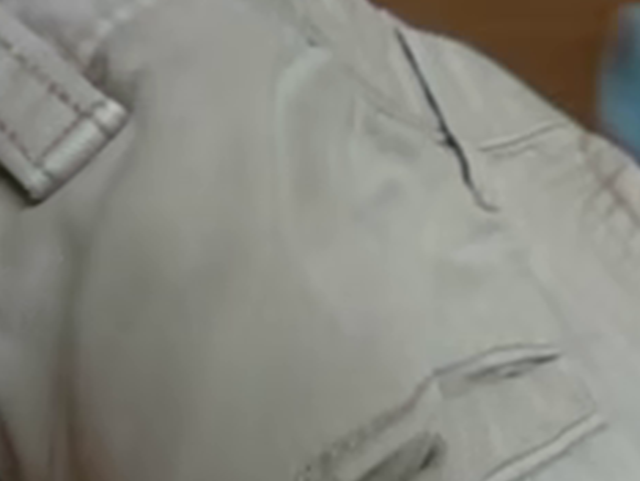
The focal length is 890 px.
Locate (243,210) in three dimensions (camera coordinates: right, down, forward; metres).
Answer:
(-0.010, -0.004, 0.114)

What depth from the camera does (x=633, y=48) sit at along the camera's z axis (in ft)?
1.051

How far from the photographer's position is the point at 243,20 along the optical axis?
0.444ft

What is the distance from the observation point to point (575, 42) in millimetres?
363

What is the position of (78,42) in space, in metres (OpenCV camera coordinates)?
(-0.031, -0.026, 0.119)

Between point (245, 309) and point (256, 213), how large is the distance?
0.051ft

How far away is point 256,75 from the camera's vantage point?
0.428ft

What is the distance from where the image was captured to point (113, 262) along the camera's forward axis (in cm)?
10.4

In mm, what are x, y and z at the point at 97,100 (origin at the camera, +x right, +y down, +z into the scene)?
(-28, -17, 114)

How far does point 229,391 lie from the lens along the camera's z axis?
0.098 metres

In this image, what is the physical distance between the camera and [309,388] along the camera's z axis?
10.3 centimetres

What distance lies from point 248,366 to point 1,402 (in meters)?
0.027

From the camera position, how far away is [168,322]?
0.101 m

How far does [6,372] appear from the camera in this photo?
0.099 metres

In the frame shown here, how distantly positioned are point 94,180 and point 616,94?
0.862 feet

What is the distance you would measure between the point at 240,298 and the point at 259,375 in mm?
10
